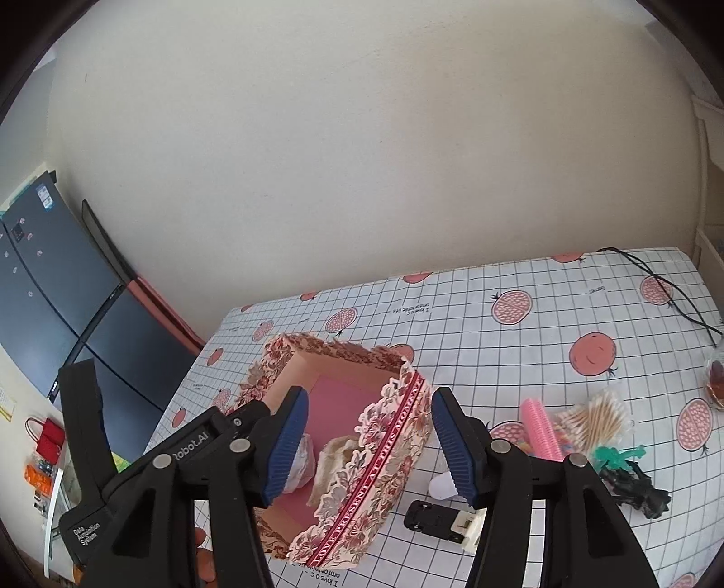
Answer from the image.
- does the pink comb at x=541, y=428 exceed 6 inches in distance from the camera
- Yes.
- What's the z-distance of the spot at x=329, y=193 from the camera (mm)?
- From the lens, the spot at x=329, y=193 is about 533 millimetres away.
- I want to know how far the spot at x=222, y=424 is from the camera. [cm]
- The spot at x=222, y=424 appears at a camera distance of 11.8 centimetres.
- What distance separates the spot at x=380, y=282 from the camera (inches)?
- The distance from the camera to the spot at x=380, y=282 is 22.8 inches.
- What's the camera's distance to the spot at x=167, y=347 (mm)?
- The camera is separated from the spot at x=167, y=347 by 1151 millimetres.
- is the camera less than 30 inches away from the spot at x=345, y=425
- Yes.
